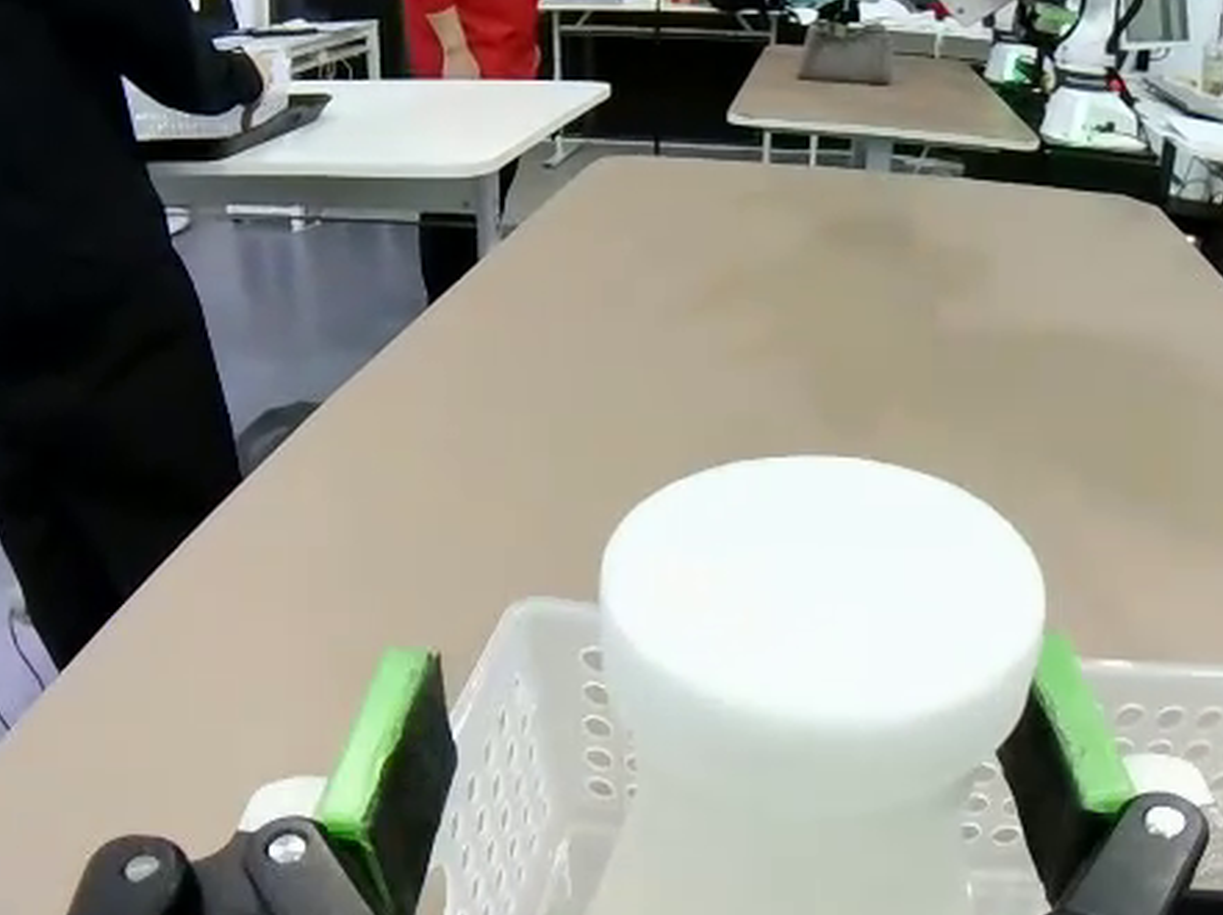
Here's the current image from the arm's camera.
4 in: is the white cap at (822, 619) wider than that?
No.

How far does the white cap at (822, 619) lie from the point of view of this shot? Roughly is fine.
Depth: 4 in.

